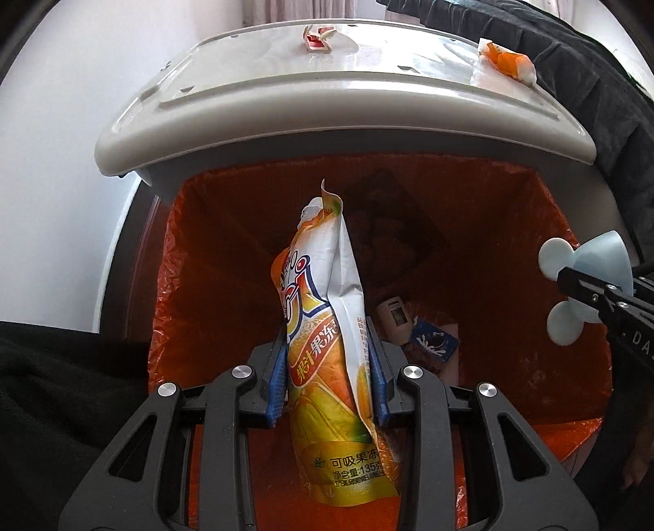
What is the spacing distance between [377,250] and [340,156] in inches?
5.34

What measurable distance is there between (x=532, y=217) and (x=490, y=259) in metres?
0.087

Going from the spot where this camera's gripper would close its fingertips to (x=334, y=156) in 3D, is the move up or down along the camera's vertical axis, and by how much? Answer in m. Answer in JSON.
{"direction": "up", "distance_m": 0.123}

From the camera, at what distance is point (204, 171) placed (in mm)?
184

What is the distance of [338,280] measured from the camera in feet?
0.329

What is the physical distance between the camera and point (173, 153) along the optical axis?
148mm

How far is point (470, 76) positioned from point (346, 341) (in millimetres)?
330

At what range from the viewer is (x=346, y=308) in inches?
3.68

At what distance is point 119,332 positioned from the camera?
39.0cm

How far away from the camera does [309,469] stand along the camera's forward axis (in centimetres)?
6.8

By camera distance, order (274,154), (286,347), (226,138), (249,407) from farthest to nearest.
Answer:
(274,154)
(226,138)
(286,347)
(249,407)

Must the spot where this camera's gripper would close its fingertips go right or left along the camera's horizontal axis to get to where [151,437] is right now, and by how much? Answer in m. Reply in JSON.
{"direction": "left", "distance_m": 0.046}

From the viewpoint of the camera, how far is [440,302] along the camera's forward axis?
15.51 inches

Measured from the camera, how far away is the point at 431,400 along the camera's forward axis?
2.43 inches

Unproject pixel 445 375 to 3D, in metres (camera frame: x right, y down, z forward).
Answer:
(0.184, 0.173, 0.343)

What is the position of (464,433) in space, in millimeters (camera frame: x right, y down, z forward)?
(44, 54, 59)

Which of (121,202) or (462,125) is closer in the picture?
(462,125)

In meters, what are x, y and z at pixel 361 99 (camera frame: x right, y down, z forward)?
(0.022, -0.116, 0.145)

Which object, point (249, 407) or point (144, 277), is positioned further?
point (144, 277)

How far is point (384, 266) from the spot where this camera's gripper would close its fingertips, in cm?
21.0

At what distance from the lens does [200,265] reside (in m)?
0.176

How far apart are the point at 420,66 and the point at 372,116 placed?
0.474 ft

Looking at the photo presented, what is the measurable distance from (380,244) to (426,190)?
0.088m

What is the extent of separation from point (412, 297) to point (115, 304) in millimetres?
600

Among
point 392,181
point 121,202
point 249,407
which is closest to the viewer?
point 249,407

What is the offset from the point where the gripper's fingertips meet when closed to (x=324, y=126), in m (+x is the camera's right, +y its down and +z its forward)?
(-0.003, -0.131, 0.023)

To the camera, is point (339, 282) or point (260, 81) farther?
point (260, 81)
